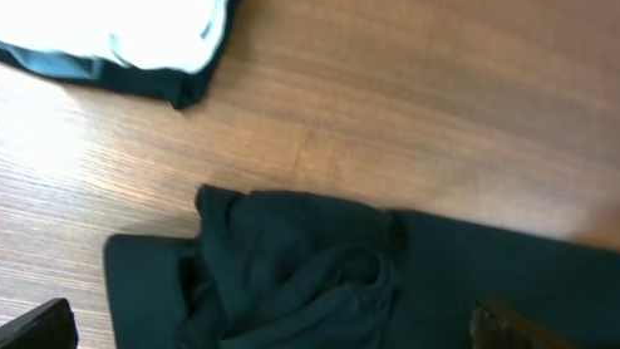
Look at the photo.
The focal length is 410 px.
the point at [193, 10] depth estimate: 0.26 metres
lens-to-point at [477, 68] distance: 0.40 metres
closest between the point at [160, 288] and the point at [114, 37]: the point at [114, 37]
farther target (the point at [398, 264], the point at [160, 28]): the point at [398, 264]
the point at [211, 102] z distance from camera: 0.34 metres
